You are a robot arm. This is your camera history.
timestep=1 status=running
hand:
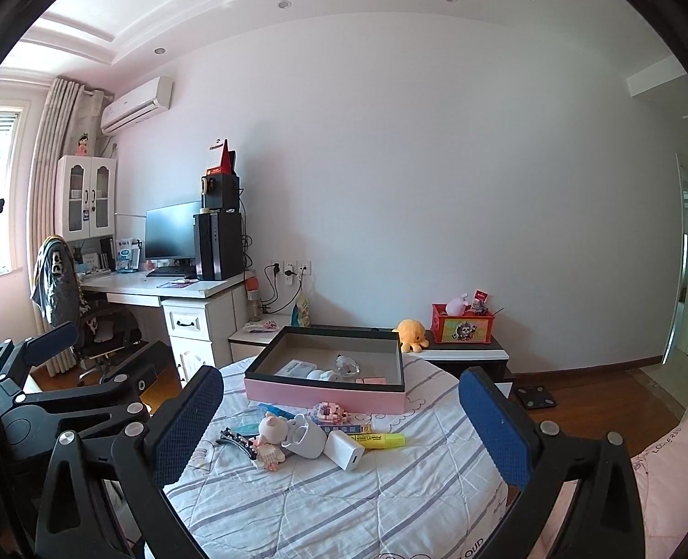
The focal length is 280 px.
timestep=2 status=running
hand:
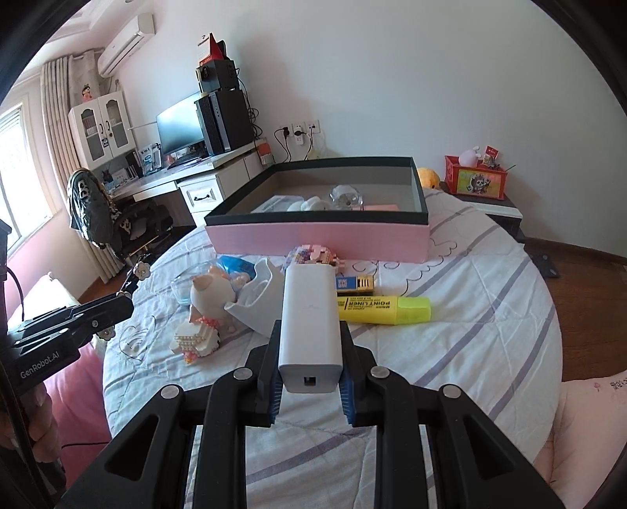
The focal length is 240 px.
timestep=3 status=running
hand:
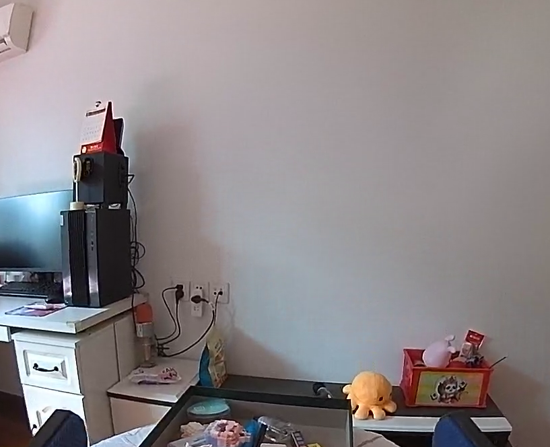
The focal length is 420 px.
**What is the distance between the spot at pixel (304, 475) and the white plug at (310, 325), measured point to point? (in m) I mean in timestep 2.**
I get 0.10 m.

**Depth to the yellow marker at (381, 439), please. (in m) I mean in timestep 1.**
0.36 m or so.

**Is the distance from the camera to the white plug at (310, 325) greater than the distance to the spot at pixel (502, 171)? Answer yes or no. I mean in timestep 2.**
No.

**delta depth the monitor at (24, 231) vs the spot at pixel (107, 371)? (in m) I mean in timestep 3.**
That's about 0.30 m.

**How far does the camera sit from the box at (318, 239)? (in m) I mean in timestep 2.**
About 0.27 m.

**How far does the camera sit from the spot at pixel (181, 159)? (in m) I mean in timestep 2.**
Estimated at 1.51 m.

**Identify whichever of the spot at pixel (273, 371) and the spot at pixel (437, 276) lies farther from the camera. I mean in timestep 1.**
Probably the spot at pixel (437, 276).

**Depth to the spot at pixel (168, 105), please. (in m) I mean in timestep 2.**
1.39 m or so.

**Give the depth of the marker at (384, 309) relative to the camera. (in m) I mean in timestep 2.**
Estimated at 0.19 m.

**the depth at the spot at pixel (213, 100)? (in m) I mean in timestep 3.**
About 1.72 m.

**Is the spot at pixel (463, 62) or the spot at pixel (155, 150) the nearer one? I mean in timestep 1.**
The spot at pixel (463, 62), I think.

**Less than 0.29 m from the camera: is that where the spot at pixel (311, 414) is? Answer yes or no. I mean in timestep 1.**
No.

